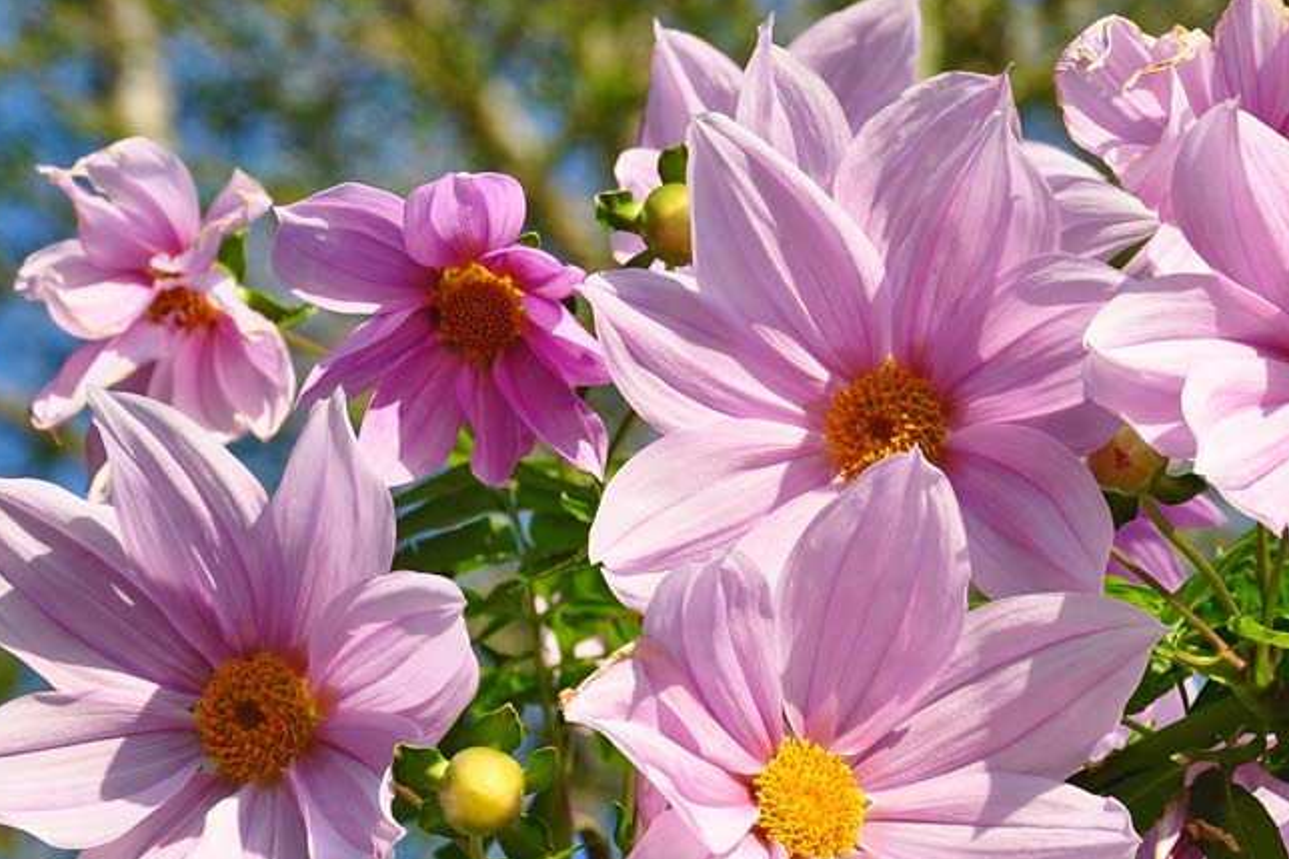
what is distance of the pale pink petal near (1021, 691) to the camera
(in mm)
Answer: 738 mm
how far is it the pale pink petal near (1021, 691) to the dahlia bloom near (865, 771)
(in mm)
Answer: 44 mm
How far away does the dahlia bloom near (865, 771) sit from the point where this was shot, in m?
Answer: 0.756 m
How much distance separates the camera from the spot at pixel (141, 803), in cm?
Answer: 76.7 cm
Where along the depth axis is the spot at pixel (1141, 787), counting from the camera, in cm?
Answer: 78.5 cm
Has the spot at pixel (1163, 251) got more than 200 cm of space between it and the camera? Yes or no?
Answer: no
